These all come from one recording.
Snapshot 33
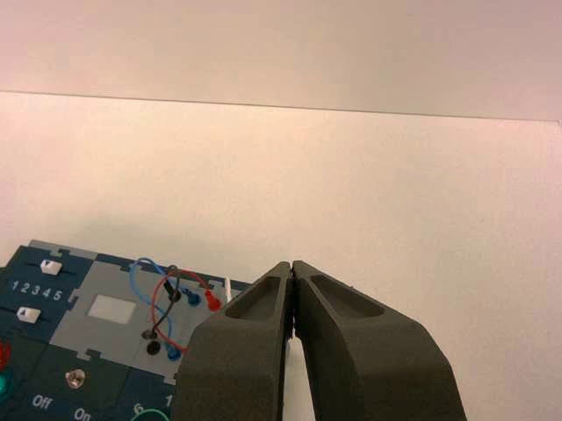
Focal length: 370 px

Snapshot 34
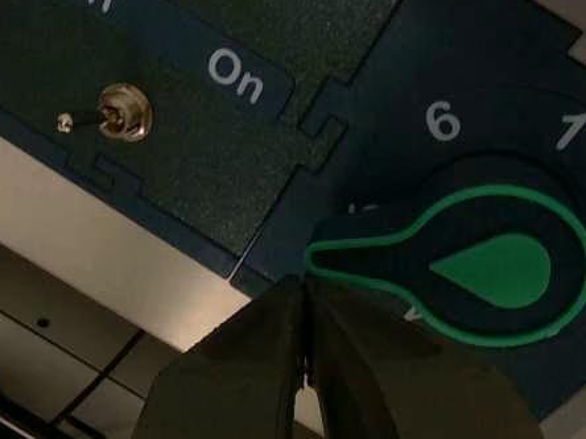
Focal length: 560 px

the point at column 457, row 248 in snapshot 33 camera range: 49 cm
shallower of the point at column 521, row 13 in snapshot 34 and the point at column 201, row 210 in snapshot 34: the point at column 521, row 13 in snapshot 34
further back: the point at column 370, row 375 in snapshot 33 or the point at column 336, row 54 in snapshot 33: the point at column 336, row 54 in snapshot 33
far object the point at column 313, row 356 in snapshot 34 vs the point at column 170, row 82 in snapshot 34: the point at column 170, row 82 in snapshot 34
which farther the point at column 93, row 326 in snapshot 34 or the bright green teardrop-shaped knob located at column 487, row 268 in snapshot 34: the point at column 93, row 326 in snapshot 34
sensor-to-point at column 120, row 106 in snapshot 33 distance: 73 cm
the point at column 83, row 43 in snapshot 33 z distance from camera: 65 cm
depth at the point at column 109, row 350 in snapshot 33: 37 cm
